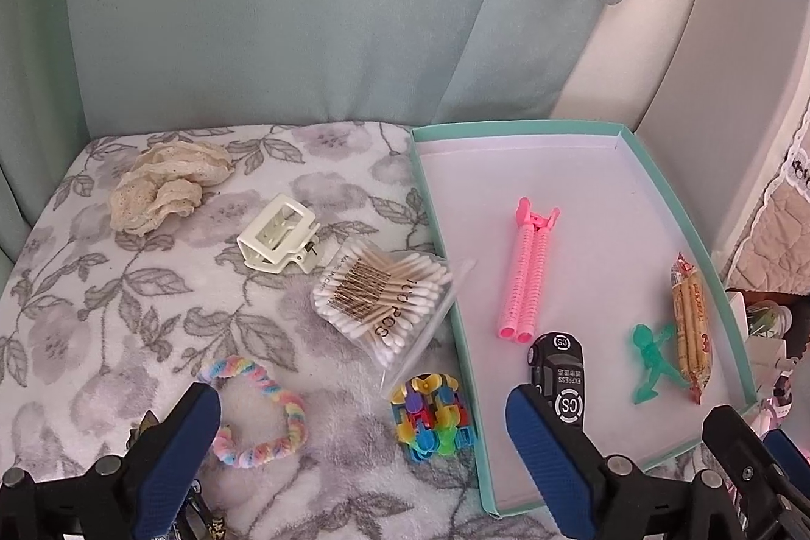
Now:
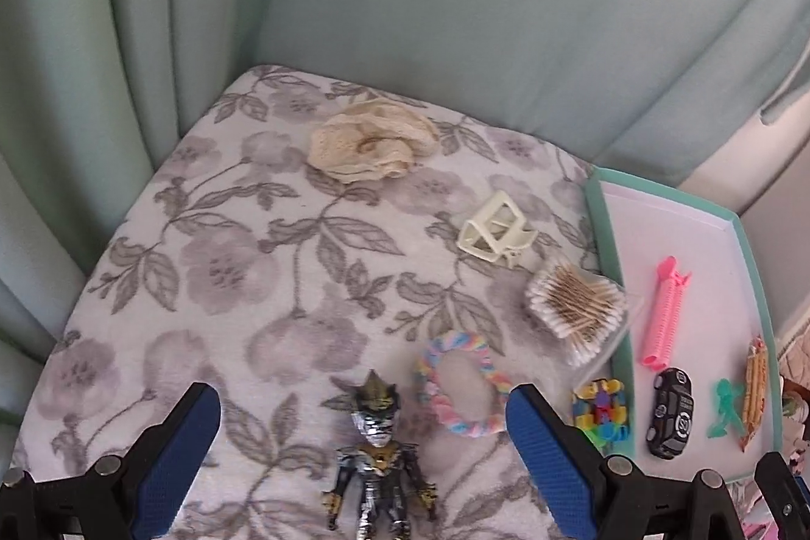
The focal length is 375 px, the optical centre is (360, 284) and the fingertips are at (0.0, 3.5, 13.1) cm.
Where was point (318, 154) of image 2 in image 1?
[120, 215]
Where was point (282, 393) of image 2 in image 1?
[97, 443]
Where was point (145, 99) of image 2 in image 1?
out of view
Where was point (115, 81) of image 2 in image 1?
out of view
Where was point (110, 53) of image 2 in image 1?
out of view
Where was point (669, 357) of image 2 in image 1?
[533, 322]
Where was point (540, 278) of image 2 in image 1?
[325, 276]
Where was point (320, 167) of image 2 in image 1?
[118, 228]
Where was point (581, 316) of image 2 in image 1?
[375, 307]
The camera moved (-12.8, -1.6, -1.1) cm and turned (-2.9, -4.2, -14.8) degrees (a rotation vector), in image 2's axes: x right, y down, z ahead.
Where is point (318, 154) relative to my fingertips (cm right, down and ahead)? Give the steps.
Match in image 1: (120, 215)
Lens distortion: too large to triangulate
Depth ≈ 28.4 cm
Right of the camera ≈ -3.3 cm
Down from the camera ≈ -10.4 cm
From the fingertips = (right, down, depth) - fingertips = (-3.3, -10.4, 28.4) - (0.0, 3.5, 13.1) = (-3.3, -13.9, 15.3) cm
If I closed now, would that point be between the fingertips? no
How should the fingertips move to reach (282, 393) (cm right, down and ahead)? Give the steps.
Match in image 1: (97, 443)
Lens distortion: too large to triangulate
Depth ≈ 20.6 cm
Right of the camera ≈ -4.5 cm
Down from the camera ≈ 6.2 cm
From the fingertips = (right, down, depth) - fingertips = (-4.5, 6.2, 20.6) - (0.0, 3.5, 13.1) = (-4.5, 2.7, 7.5) cm
If I closed now, would that point be between the fingertips? no
